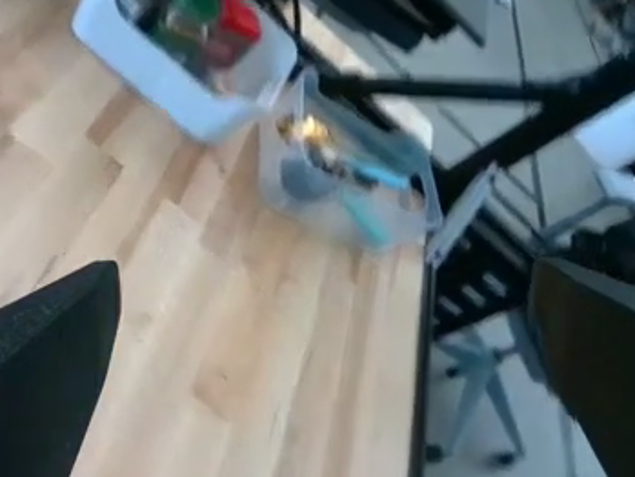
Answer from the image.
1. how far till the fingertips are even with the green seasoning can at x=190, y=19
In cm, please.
42.4 cm
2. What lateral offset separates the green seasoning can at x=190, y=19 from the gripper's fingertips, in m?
0.084 m left
